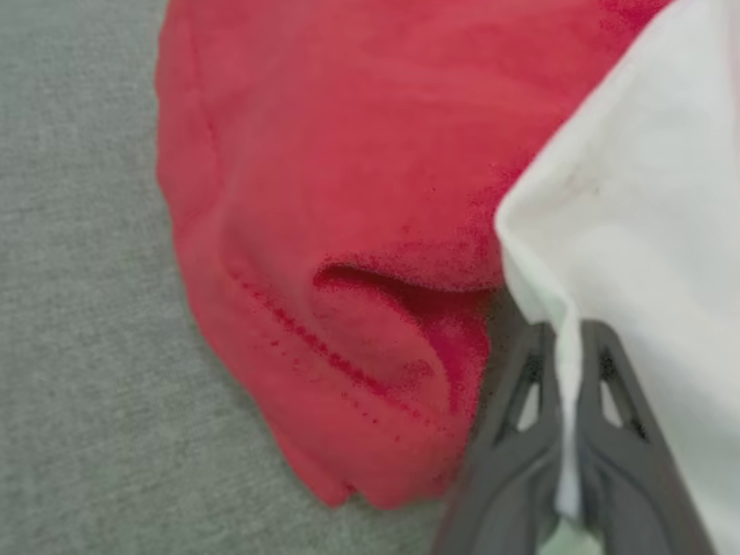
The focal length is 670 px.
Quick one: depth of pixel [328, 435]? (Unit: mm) About 109 millimeters.
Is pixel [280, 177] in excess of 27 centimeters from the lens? No.
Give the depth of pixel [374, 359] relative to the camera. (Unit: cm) About 10.5 centimeters.
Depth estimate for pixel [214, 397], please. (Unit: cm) About 13.0 centimeters.
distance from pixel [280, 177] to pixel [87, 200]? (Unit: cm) About 7.2 centimeters.
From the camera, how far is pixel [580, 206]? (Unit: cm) About 9.9 centimeters.
